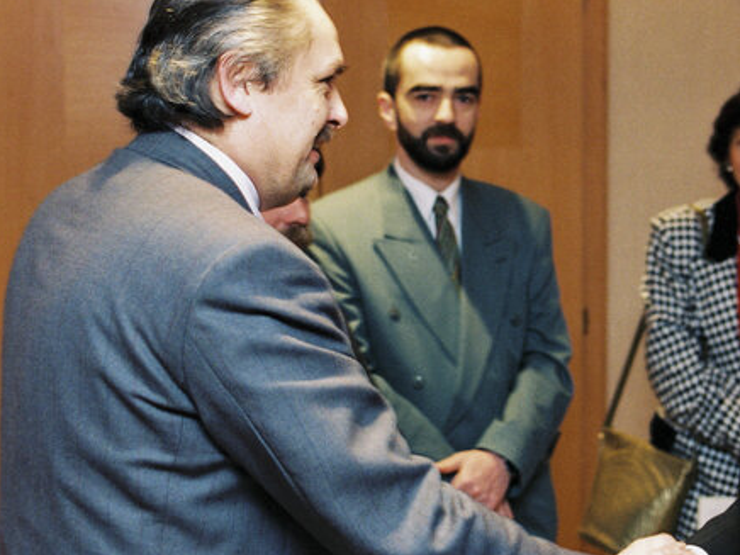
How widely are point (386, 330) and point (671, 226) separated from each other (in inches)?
33.9

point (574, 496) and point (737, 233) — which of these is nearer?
point (737, 233)

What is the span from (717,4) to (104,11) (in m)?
1.84

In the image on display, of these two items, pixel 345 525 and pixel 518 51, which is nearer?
pixel 345 525

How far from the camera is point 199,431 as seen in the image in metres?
1.53

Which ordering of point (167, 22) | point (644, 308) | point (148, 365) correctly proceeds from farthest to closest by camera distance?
point (644, 308), point (167, 22), point (148, 365)

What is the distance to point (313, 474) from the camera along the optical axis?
59.0 inches

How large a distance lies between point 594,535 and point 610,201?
1.17m

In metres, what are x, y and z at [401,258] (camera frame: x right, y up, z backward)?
(0.07, 0.04, -3.08)

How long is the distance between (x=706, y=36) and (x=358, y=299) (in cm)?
165

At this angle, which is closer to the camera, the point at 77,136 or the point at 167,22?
the point at 167,22

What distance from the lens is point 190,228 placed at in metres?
1.53

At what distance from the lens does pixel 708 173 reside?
4.05 metres

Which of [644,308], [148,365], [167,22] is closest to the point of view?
[148,365]

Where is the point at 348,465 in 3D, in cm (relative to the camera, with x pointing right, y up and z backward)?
(-2, -21, -151)

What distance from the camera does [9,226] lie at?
382 cm

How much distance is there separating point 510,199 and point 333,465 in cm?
184

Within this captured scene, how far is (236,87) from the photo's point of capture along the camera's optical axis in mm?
1745

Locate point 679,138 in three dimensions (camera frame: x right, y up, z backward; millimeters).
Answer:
(948, 426, -4038)

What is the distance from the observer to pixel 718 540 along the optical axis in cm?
217

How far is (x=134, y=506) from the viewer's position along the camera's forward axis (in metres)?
1.53

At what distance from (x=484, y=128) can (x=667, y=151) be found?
0.59 metres

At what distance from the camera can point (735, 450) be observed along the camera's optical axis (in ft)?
10.3
